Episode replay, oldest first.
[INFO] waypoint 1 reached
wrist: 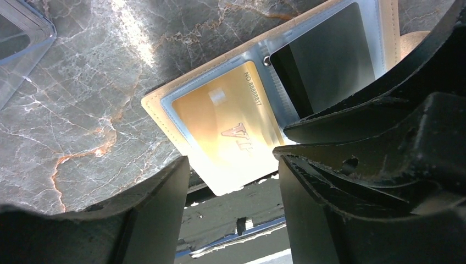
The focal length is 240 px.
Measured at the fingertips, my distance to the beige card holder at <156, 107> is 5.9 centimeters.
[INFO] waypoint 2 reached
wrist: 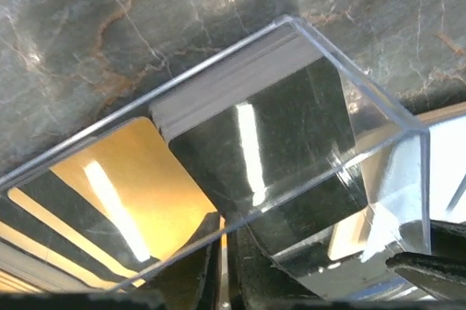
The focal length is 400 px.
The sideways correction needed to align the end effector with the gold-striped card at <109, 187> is 4.2 centimeters to the left.
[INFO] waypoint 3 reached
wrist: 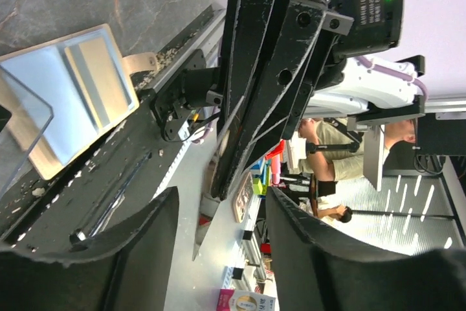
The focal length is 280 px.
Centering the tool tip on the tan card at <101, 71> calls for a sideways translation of 13.2 centimeters to the left.
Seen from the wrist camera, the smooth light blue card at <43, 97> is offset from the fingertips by 15.9 centimeters to the left.
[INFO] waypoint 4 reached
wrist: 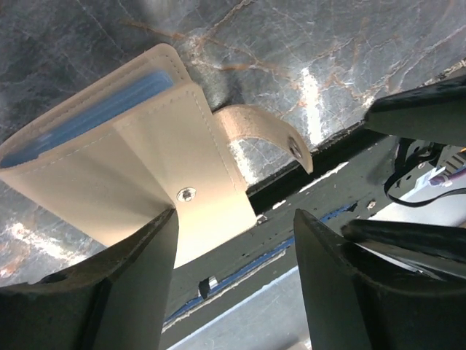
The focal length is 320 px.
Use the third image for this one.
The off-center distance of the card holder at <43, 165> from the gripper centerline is 16.0 centimeters to the left.
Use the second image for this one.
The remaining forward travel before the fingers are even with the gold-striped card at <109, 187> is 0.9 centimeters.
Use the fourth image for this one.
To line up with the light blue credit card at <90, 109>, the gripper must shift left.
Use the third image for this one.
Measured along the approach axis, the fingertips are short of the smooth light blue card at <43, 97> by 11.8 centimeters.
